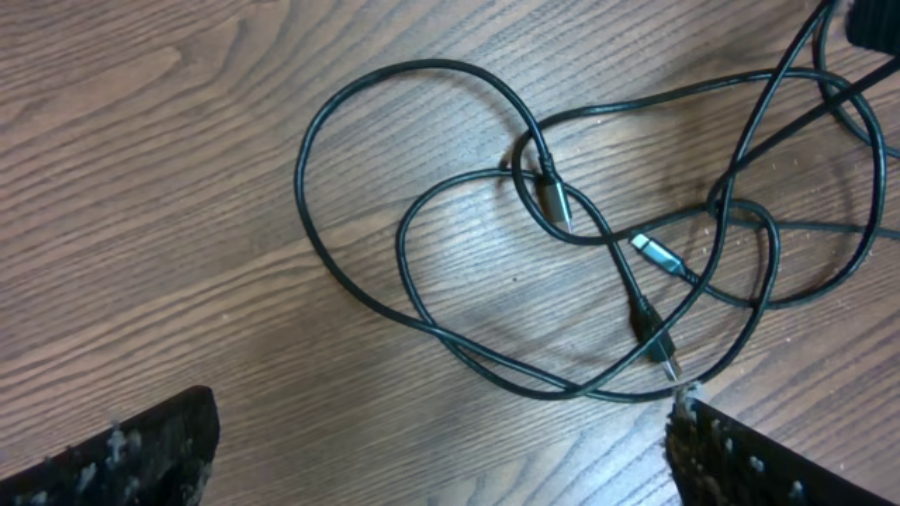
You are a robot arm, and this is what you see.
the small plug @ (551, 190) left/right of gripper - Right.
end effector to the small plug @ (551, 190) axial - 6.4 in.
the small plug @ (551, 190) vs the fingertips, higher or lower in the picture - Higher.
